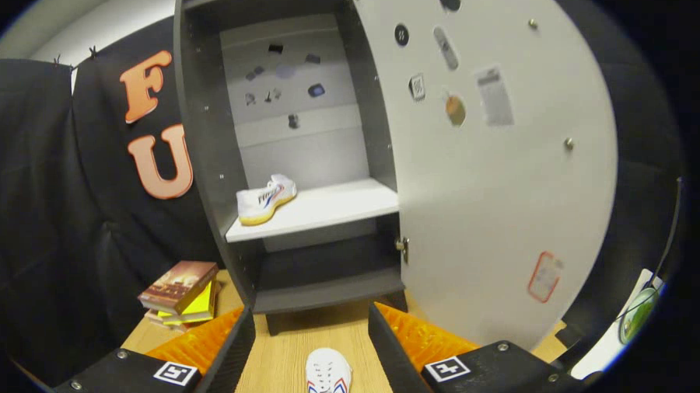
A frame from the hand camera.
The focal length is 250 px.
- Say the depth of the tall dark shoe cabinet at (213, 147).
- 43.8 cm.
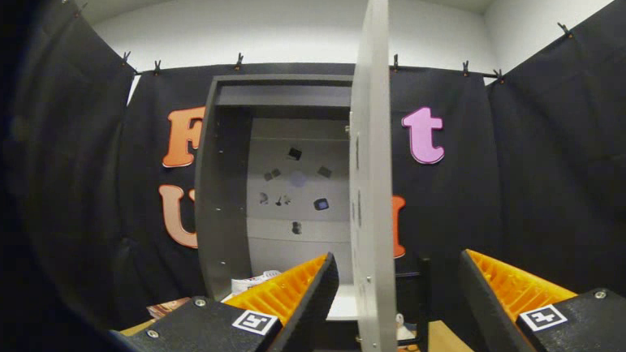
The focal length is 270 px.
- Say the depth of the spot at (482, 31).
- 146.5 cm.
